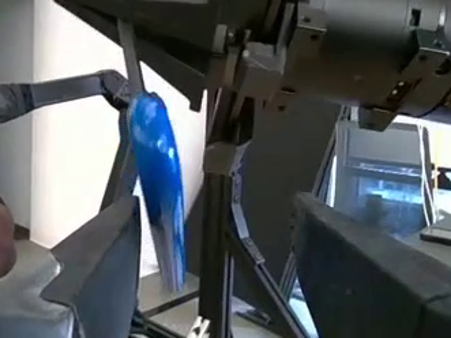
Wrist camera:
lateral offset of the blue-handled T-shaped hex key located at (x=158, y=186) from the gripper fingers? left by 1.5 centimetres
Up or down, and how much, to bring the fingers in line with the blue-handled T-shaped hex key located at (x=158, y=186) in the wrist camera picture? up by 1.1 centimetres
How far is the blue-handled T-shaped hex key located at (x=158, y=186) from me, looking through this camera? 9.8 centimetres
